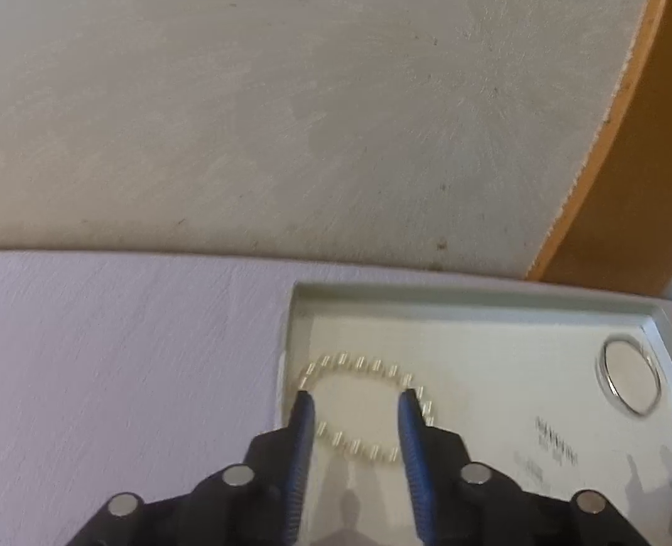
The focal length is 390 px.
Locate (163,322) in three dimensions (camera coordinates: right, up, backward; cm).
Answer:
(-10.8, -2.9, -22.3)

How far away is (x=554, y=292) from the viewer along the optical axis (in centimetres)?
23.1

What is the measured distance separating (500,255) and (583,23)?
18.8 centimetres

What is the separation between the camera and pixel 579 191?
228 millimetres

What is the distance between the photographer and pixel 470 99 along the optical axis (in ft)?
0.655

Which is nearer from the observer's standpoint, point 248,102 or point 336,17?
point 336,17

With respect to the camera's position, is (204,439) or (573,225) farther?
(573,225)

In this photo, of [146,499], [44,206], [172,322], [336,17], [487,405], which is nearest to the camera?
[146,499]

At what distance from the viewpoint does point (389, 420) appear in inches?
7.48

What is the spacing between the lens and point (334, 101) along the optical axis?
0.207 metres

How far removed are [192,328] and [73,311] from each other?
0.096m

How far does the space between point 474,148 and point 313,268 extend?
0.134 m

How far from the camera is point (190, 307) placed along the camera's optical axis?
0.234m

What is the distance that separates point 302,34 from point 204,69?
5.9cm

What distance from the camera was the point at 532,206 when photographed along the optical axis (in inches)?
9.86

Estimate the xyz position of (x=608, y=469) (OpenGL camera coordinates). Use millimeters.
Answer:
(166, -116, -168)

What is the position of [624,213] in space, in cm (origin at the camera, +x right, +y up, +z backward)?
(21.3, 5.0, -22.6)

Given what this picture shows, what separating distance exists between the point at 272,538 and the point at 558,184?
268 mm

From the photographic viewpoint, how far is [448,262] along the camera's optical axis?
0.294 m

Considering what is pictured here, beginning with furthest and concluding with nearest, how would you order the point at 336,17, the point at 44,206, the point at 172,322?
the point at 44,206, the point at 172,322, the point at 336,17

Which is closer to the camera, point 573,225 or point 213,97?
point 213,97

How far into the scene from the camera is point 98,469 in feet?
0.504

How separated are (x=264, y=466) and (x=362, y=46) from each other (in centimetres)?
19.8
